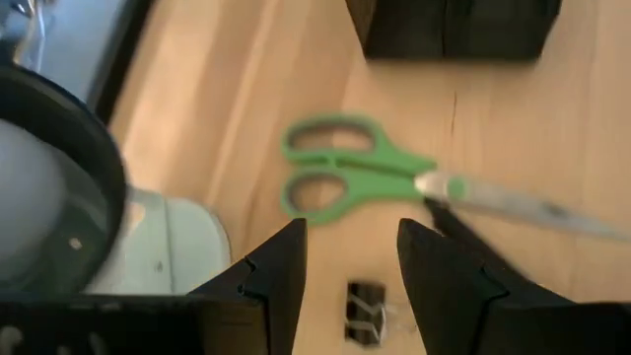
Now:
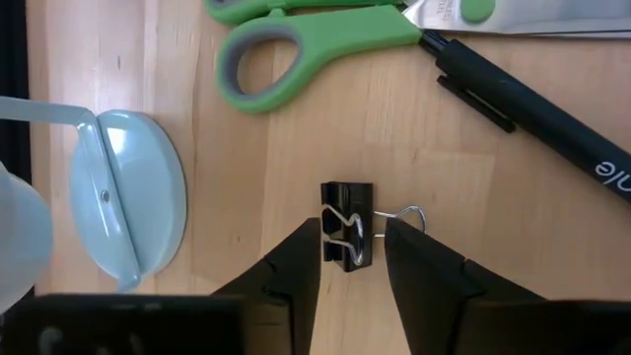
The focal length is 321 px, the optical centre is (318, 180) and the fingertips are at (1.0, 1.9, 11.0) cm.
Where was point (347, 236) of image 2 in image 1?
[367, 318]
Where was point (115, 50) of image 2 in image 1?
[192, 154]
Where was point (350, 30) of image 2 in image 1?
[380, 185]
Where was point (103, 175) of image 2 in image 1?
[160, 249]
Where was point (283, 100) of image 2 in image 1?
[326, 219]
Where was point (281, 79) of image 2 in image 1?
[327, 205]
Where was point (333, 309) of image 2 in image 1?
out of view
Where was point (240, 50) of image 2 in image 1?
[299, 181]
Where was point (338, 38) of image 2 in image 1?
[372, 189]
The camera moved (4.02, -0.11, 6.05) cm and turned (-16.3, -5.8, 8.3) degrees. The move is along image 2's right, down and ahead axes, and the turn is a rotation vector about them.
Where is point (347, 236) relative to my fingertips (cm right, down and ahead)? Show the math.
Match in image 1: (367, 318)
Lens distortion: small
Without the rotation = (367, 318) rotated by (16.3, 5.8, -8.3) degrees = (408, 211)
Shift in x = 408 - 347 = 61 px
Pixels from centre = 408 - 318 = 90 px
Depth = (focal length * move right - pixels from centre * move ahead) / shift = (321 * 4.02 - 90 * 6.05) / 61 = (1290.42 - 544.5) / 61 = 745.92 / 61 = 12.2 cm
Right of the camera = (x - centre x) * depth / focal length = (347 - 318) * 12.2 / 321 = 1.1 cm
Down from the camera = (y - centre y) * depth / focal length = (236 - 180) * 12.2 / 321 = 2.1 cm
From the fingertips = (right, down, depth) - fingertips = (1.1, 2.1, 12.2) - (1.0, 1.9, 11.0) = (0.1, 0.2, 1.2) cm
Would closing now pinch that exact spot? maybe
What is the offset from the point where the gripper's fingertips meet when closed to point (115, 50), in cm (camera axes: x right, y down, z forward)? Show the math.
Match in image 1: (192, 154)
Lens distortion: small
Without the rotation = (192, 154) rotated by (16.3, 5.8, -8.3) degrees = (213, 77)
Shift in x = 213 - 115 = 98 px
Pixels from centre = 213 - 318 = -105 px
Depth = (focal length * move right - pixels from centre * move ahead) / shift = (321 * 4.02 - (-105) * 6.05) / 98 = (1290.42 - (-635.25)) / 98 = 1925.67 / 98 = 19.6 cm
Right of the camera ~ -12.6 cm
Down from the camera ~ -8.0 cm
From the fingertips = (right, down, depth) - fingertips = (-12.6, -8.0, 19.6) - (1.0, 1.9, 11.0) = (-13.6, -9.9, 8.6) cm
Would closing now pinch that exact spot? no
